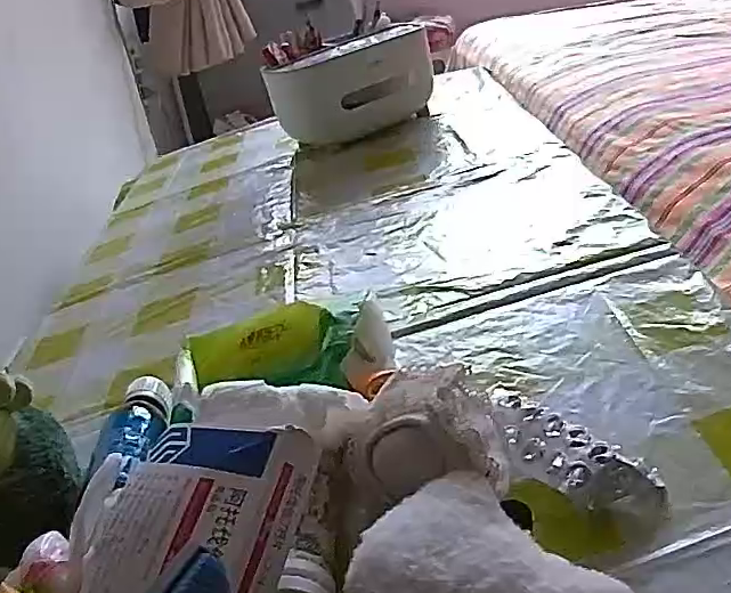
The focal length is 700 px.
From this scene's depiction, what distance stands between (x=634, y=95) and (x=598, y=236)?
1.239ft

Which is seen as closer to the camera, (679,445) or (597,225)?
(679,445)

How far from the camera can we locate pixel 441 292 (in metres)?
0.473

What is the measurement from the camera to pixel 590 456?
27.3 centimetres

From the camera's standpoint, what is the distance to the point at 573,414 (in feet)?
1.078

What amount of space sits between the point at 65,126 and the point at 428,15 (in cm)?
173.2

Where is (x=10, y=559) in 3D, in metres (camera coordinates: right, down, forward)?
(-0.191, 0.129, 0.314)

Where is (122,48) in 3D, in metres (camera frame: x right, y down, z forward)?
(-0.615, -0.603, 1.578)

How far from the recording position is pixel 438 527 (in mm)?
226

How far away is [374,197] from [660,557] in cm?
48.2

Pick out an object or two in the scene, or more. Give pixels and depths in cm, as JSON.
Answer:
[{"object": "blue bottle", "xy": [132, 429], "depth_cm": 36.6}, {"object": "green wipes pack", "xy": [269, 346], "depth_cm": 39.9}, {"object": "red-and-white medicine box", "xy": [216, 530], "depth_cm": 23.8}, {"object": "silver blister pack", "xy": [582, 463], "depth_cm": 27.0}, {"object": "white pot", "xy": [347, 97], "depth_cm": 81.5}]

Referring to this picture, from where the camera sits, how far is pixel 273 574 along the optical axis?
0.233 metres

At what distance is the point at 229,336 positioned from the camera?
1.365 ft

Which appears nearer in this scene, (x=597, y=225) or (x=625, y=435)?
(x=625, y=435)

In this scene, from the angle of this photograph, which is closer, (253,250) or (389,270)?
(389,270)

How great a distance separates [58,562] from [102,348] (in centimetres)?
30.7

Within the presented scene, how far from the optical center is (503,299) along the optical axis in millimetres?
440

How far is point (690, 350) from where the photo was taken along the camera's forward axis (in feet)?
1.122
